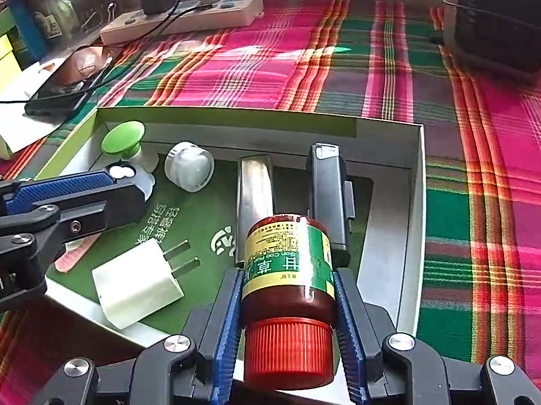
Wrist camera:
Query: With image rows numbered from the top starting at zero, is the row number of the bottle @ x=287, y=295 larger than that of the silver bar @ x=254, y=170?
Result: Yes.
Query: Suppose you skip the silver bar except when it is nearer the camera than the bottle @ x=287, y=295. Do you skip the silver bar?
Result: Yes.
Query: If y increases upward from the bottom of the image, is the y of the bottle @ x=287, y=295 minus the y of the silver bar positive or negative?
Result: Negative.
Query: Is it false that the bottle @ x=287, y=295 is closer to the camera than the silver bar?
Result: No.
